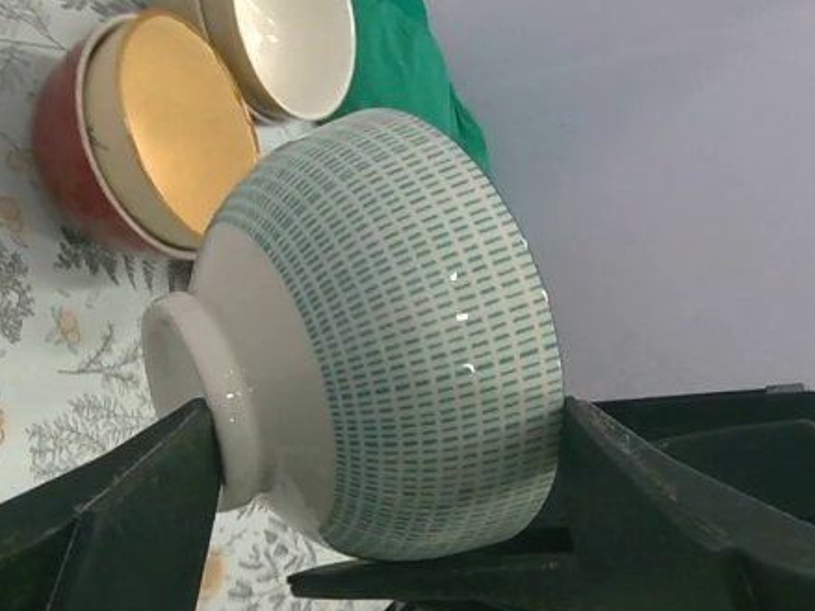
check: width of the bowl @ (361, 327) < 4cm? Reply YES or NO.
Answer: NO
Let me know the depth of the bowl @ (361, 327). Report lengths in cm. Just the number.
Answer: 13.0
